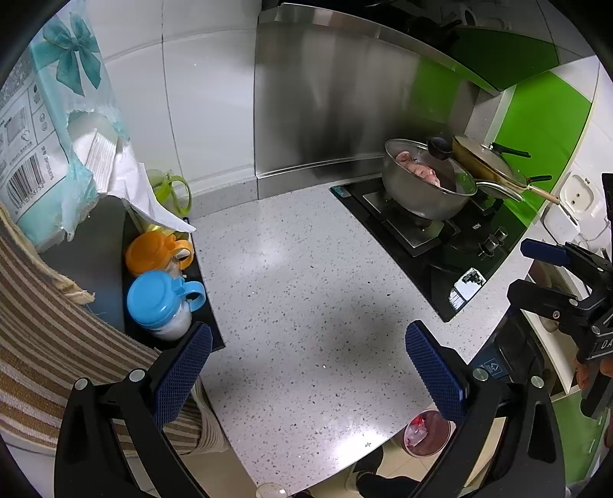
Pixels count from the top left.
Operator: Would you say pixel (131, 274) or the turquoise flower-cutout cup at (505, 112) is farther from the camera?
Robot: No turquoise flower-cutout cup in view, so I can't say.
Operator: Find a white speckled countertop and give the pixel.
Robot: (291, 276)
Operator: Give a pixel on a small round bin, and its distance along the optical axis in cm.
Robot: (431, 436), 68 centimeters
